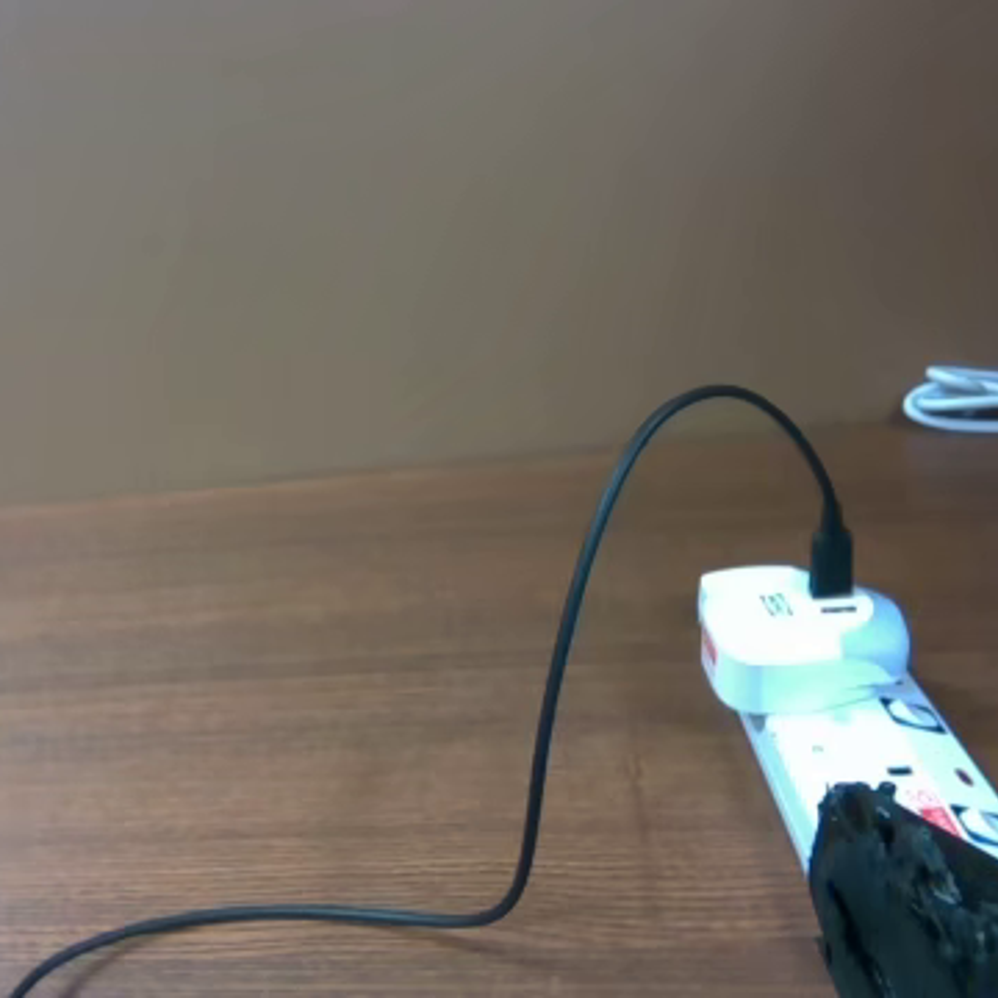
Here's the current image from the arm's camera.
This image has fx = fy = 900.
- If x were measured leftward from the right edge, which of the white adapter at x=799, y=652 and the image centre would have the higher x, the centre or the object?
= the centre
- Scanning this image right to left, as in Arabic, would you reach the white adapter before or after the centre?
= before
